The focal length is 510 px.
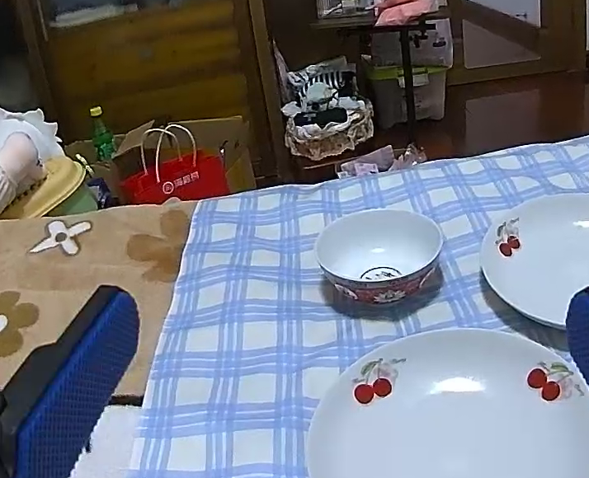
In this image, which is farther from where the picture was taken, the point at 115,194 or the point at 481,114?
the point at 481,114

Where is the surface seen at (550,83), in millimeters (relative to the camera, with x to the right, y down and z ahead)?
(1155, -675, 2010)

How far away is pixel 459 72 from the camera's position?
6.853 feet

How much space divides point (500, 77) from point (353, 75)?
91.5 cm

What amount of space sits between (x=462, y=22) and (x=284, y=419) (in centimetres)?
206.9

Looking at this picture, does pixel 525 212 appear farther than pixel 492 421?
Yes

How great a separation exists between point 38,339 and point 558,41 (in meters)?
2.365

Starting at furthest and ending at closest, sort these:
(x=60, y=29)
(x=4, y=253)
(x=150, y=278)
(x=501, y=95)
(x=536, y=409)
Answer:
(x=501, y=95) > (x=60, y=29) > (x=4, y=253) > (x=150, y=278) > (x=536, y=409)

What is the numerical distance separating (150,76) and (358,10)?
67.7cm

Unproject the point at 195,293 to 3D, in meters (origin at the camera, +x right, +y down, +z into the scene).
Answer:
(-0.096, 0.055, 0.492)

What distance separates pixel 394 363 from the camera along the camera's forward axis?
0.362 meters

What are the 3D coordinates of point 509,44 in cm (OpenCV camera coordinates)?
(97.1, -86.1, 203.3)

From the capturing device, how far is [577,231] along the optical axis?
17.51 inches

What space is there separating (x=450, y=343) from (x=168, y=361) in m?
0.229

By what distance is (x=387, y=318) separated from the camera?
0.429 metres

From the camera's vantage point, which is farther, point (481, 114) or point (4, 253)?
point (481, 114)

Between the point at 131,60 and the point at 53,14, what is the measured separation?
1.039 feet

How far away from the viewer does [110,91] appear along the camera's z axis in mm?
1520

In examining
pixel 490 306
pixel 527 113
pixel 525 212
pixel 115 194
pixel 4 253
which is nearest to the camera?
pixel 490 306

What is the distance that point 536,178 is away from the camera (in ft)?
1.788

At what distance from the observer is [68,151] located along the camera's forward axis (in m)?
1.283

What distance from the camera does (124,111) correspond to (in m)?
1.546

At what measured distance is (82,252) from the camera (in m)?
0.595
